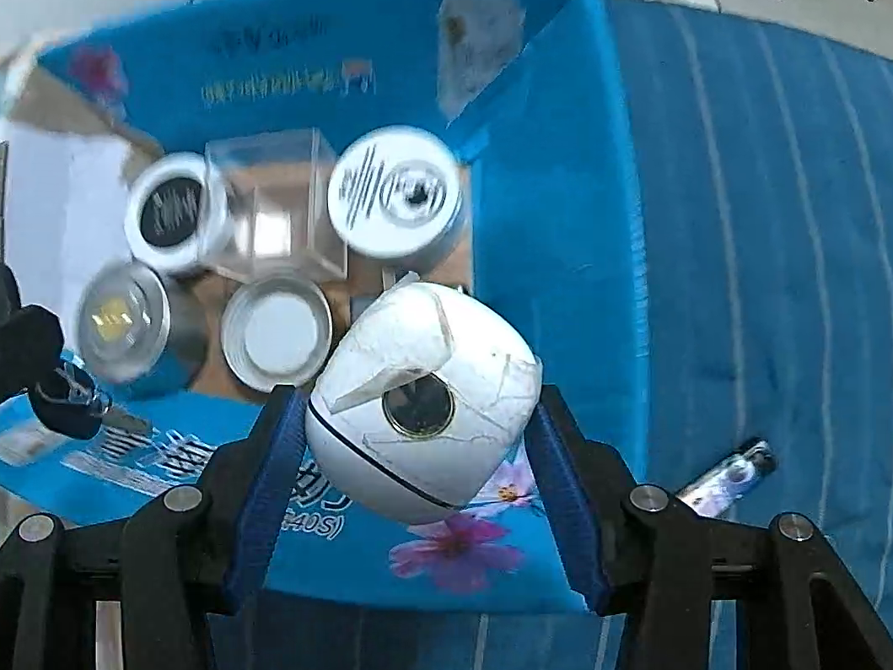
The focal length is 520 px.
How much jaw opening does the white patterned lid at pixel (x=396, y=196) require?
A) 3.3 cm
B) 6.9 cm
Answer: B
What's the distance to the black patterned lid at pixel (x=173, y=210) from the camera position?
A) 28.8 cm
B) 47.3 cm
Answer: A
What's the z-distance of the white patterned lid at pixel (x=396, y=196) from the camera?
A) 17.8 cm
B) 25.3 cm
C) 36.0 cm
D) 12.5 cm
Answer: B
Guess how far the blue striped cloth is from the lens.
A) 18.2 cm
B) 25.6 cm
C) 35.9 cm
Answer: B
